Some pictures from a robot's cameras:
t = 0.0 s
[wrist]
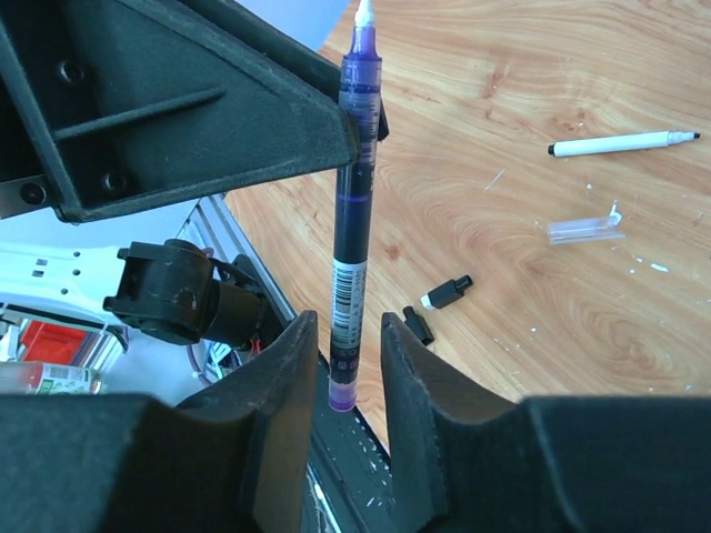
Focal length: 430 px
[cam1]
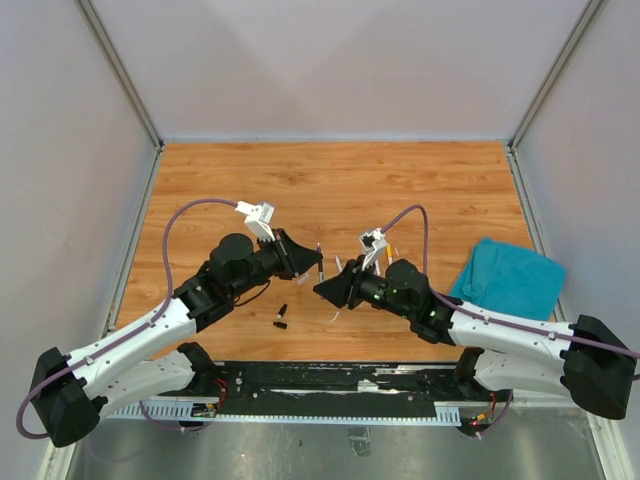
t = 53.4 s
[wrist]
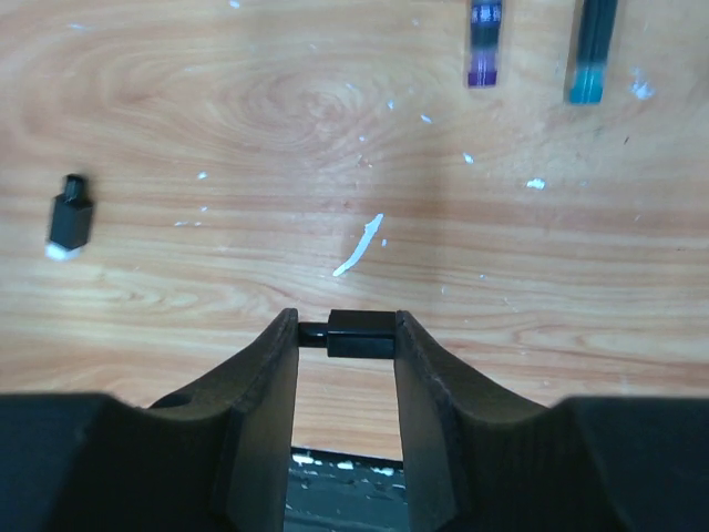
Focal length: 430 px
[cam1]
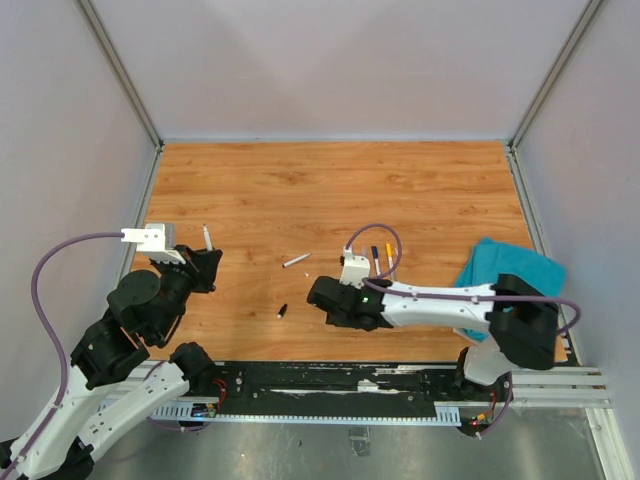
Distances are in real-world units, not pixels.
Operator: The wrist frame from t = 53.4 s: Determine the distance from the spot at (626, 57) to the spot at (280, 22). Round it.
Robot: 12 centimetres
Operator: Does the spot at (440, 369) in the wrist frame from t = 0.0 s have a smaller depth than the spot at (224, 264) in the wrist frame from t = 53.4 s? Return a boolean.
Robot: true
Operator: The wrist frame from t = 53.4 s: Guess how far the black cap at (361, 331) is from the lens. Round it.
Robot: 14 centimetres
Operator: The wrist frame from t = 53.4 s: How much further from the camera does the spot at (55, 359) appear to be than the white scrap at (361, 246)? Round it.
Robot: 6 centimetres
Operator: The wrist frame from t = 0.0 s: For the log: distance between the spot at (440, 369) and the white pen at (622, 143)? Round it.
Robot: 26 centimetres
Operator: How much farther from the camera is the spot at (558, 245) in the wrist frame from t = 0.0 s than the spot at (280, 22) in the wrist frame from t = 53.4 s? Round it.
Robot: 13 centimetres
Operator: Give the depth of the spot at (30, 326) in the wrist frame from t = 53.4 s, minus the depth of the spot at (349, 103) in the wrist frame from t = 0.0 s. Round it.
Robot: 13 centimetres
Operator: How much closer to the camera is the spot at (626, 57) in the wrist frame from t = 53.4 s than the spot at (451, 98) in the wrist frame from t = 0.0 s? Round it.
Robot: 26 centimetres
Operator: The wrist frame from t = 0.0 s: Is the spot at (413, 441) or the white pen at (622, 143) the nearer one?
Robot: the spot at (413, 441)
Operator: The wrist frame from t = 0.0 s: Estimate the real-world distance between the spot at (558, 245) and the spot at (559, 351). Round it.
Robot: 7 centimetres
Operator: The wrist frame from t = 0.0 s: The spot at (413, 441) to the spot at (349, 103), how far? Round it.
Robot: 7 centimetres
